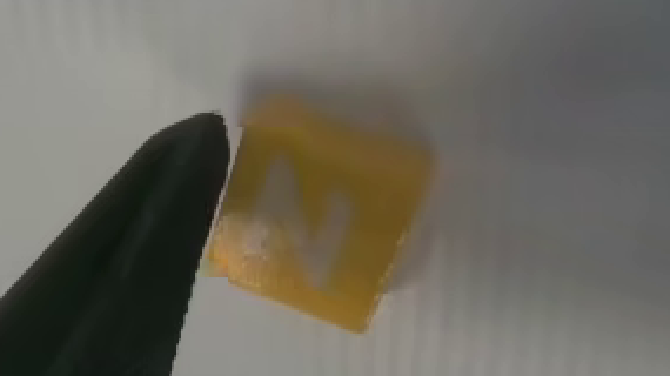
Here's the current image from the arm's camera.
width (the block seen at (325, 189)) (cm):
3
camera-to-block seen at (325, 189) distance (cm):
12
